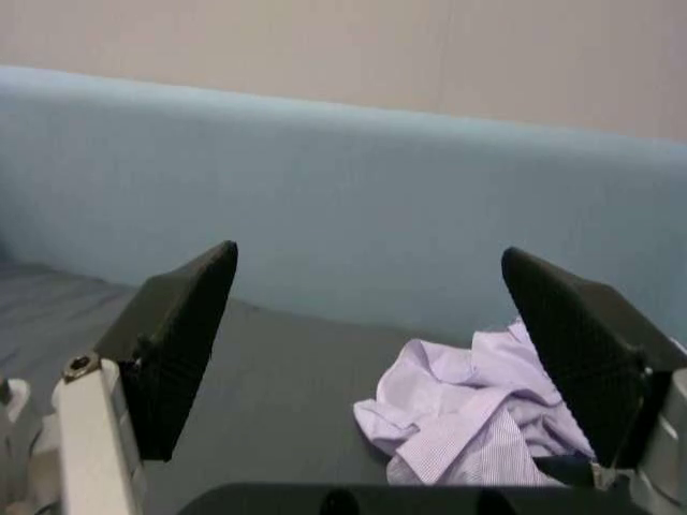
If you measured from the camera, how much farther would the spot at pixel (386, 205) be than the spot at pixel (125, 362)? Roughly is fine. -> I'd say 66 cm.
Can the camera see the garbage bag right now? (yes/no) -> no
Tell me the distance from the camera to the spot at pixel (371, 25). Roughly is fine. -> Roughly 70 cm.
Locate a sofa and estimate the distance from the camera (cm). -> (322, 215), 77 cm
